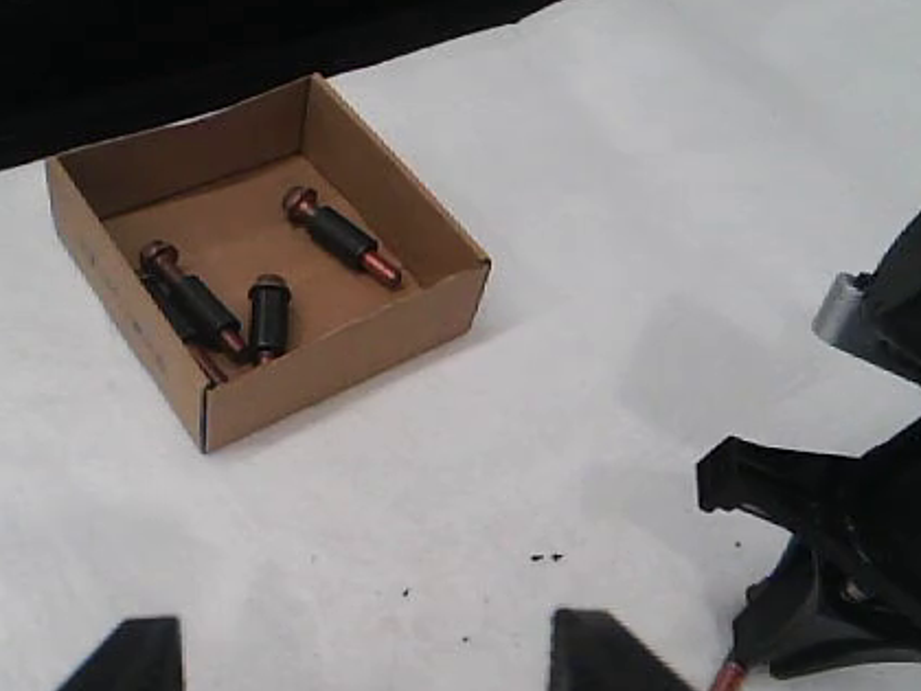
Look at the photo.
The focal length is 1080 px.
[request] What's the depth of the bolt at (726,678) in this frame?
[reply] 0.431m
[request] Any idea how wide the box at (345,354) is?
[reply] 0.156m
